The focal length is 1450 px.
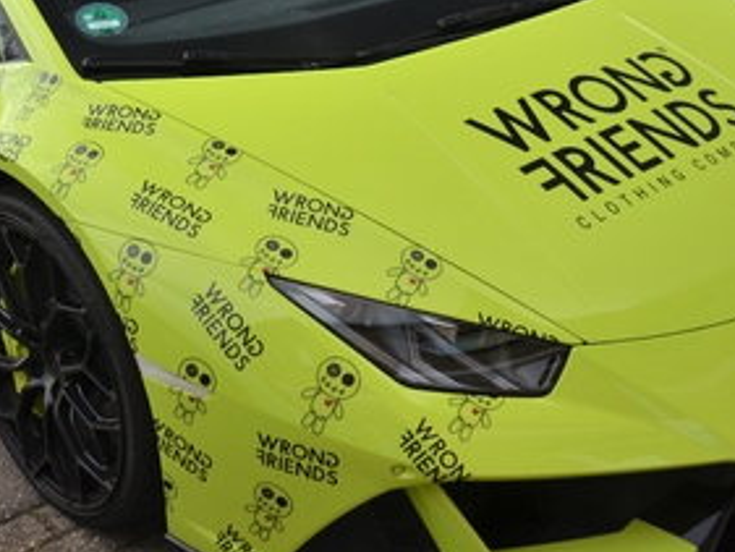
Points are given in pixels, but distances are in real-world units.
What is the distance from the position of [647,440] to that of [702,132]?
776mm

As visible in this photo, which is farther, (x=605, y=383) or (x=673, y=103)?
(x=673, y=103)

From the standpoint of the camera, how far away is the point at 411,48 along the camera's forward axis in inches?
116

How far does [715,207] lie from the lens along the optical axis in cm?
268

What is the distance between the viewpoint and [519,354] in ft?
7.85

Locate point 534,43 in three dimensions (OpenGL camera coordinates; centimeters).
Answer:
(35, 48, -301)

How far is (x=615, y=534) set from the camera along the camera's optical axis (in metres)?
2.42

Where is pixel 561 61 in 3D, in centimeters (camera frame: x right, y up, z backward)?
(39, 44, -297)

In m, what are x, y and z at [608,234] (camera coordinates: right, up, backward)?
(0.42, 0.07, -2.56)

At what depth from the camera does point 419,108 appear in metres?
2.76

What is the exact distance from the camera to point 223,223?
252 cm

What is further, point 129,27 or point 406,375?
point 129,27

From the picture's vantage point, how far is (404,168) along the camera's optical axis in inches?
103

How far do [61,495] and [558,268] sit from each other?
3.72 ft

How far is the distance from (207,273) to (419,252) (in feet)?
1.19

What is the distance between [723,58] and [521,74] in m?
0.52

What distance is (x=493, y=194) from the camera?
2.59 metres

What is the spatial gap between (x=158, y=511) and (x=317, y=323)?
2.16ft

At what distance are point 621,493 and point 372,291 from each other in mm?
507

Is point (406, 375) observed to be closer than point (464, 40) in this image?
Yes

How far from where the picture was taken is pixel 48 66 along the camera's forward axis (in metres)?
2.86
